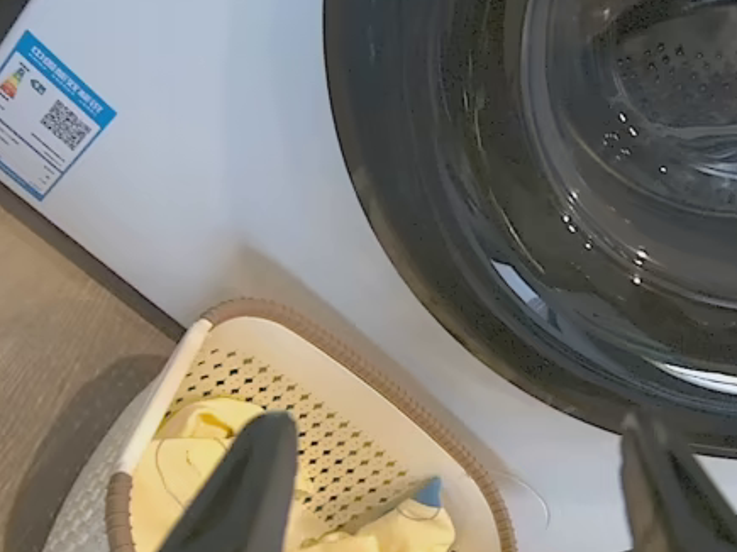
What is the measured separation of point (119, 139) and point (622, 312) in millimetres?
342

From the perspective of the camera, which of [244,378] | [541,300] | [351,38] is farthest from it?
[244,378]

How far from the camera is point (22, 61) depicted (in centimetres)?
55.1

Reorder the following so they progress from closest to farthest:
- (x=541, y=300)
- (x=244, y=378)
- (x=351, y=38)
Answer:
(x=351, y=38) < (x=541, y=300) < (x=244, y=378)

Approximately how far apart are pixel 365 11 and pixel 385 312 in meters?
0.232

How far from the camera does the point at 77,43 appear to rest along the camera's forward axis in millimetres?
529

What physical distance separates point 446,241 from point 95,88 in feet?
0.793

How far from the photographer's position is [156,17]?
50.1 cm

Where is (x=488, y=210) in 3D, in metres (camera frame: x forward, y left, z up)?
(0.482, -0.070, 0.037)

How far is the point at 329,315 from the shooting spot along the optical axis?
2.001 feet

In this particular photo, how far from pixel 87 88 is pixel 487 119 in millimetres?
258

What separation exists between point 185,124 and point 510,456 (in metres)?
0.349

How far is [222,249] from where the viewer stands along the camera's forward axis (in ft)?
1.966

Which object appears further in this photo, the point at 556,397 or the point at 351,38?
the point at 556,397

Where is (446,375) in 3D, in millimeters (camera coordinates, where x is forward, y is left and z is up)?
(615, -59, -75)

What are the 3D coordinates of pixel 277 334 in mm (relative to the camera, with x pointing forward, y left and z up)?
(573, 61, -41)

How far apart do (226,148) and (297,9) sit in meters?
0.111

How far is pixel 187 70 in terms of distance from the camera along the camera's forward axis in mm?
516

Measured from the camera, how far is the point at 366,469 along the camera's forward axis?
64.1cm

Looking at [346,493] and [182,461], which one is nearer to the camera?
[182,461]

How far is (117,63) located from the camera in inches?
20.82

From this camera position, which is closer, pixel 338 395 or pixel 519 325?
pixel 519 325

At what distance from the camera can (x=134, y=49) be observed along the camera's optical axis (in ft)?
1.701
